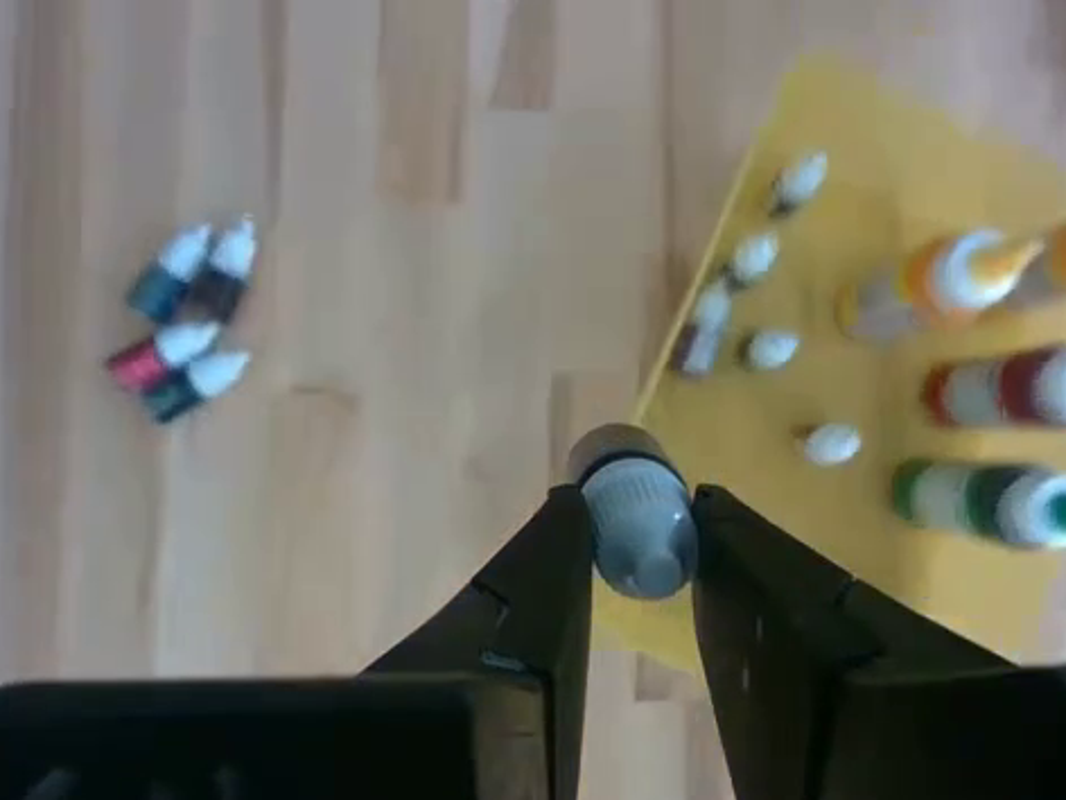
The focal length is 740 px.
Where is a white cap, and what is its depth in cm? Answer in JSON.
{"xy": [213, 371], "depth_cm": 32.7}
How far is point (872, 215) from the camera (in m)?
0.369
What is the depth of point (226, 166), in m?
0.346
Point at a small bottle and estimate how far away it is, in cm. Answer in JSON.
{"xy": [1030, 507], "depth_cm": 27.0}
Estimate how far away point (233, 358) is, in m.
0.332
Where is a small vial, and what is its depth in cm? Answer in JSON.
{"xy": [159, 290], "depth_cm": 32.5}
